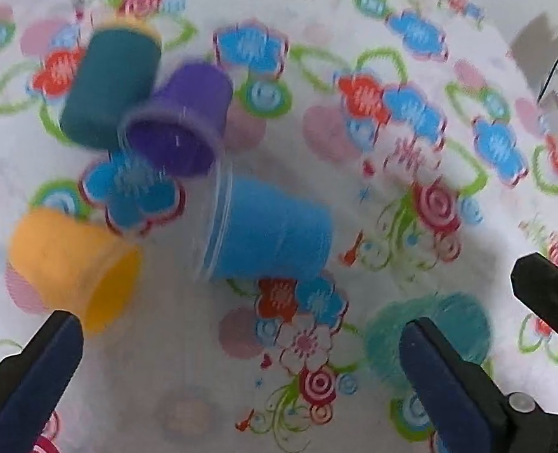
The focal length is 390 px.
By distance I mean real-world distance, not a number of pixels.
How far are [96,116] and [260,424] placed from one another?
24.9 cm

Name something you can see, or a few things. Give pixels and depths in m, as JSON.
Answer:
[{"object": "blue cup", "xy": [267, 231], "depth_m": 0.232}, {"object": "orange cup", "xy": [70, 263], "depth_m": 0.197}, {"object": "purple cup", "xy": [181, 123], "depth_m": 0.240}, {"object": "dark teal cup", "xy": [108, 85], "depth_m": 0.258}, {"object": "flowered tablecloth", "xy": [298, 117], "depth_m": 0.342}]

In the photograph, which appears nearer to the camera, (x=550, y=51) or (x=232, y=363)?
(x=232, y=363)

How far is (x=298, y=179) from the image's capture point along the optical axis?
1.046 feet

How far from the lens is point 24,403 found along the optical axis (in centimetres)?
7.0

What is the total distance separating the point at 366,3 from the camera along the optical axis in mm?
432

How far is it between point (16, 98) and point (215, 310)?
275mm

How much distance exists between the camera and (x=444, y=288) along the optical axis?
309mm

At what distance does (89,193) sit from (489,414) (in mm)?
296

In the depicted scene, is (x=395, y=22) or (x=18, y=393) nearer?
(x=18, y=393)

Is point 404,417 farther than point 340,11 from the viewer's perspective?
No

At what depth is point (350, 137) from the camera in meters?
0.34

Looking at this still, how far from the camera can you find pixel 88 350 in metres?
0.24

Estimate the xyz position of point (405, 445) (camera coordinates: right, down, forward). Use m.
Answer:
(0.101, 0.169, 0.257)

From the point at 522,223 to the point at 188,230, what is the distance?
1.090ft

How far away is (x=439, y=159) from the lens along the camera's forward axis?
14.04 inches

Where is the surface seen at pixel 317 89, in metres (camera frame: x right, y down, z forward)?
(0.039, -0.132, 0.359)

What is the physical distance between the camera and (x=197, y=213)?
0.960 ft
